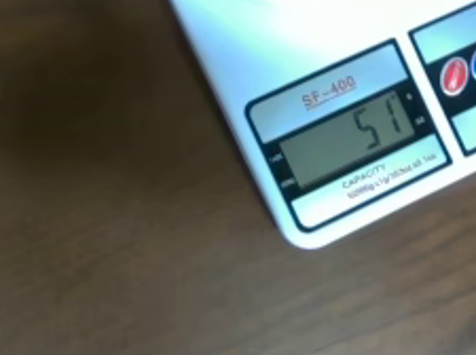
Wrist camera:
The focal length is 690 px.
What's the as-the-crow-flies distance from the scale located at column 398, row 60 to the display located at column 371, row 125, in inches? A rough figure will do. 1 in
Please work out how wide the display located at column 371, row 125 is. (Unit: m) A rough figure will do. 0.02 m
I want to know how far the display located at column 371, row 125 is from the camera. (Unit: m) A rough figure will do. 0.27 m
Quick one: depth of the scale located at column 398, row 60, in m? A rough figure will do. 0.27 m
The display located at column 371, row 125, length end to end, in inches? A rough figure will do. 2 in
